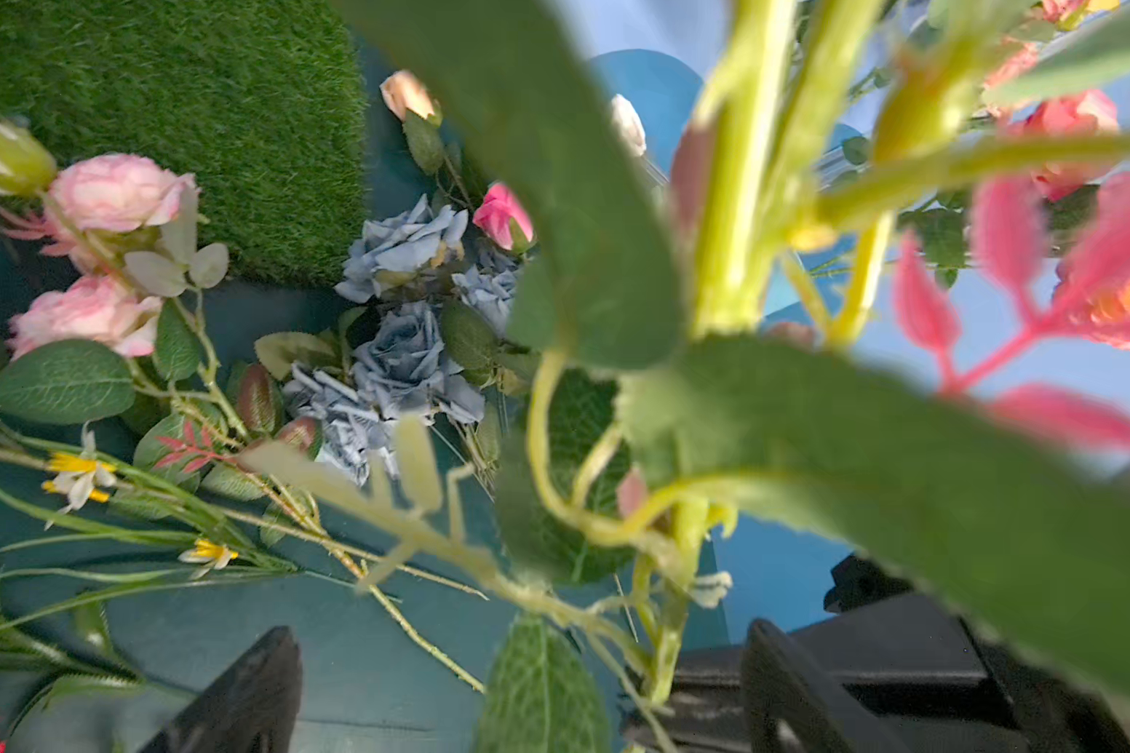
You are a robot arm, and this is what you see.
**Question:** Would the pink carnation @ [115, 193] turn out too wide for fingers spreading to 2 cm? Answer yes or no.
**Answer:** Yes.

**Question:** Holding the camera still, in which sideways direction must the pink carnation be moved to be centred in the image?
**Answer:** Right.

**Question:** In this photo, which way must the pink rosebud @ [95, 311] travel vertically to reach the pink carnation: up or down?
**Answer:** Up.

